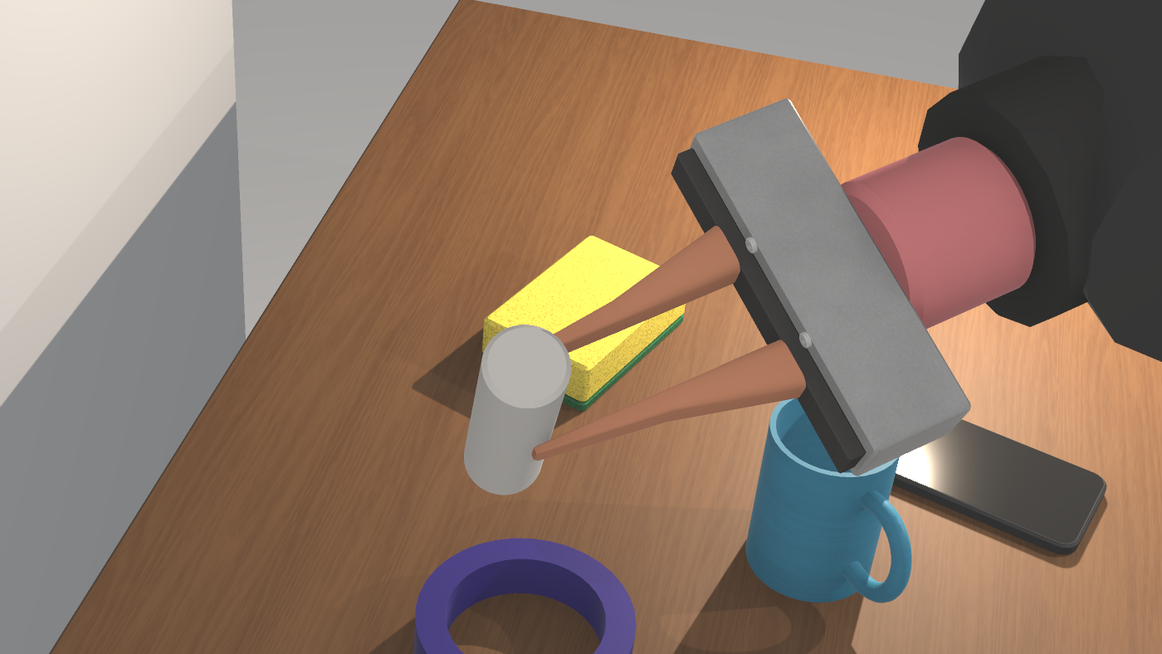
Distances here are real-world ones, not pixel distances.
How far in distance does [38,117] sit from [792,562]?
0.576 m

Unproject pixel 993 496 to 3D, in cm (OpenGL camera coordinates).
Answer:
(22.2, -9.1, -96.8)

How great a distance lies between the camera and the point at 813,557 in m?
0.887

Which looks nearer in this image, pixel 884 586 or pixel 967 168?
pixel 967 168

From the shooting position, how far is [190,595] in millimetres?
875

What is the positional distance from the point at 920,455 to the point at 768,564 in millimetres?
135

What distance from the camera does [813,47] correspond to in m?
3.333

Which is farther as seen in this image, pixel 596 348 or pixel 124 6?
pixel 124 6

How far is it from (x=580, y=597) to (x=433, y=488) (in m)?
0.114

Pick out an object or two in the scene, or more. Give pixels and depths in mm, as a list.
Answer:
- mug (822, 519): 871 mm

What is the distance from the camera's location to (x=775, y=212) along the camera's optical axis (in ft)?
1.796

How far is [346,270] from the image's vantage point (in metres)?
1.094

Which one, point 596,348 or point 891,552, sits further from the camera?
point 596,348

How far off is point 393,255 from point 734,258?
589mm

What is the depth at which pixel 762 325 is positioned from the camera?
54.8cm

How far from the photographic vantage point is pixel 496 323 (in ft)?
3.325

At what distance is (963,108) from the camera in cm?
56.3

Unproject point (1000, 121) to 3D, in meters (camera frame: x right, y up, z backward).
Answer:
(0.127, 0.062, -0.546)
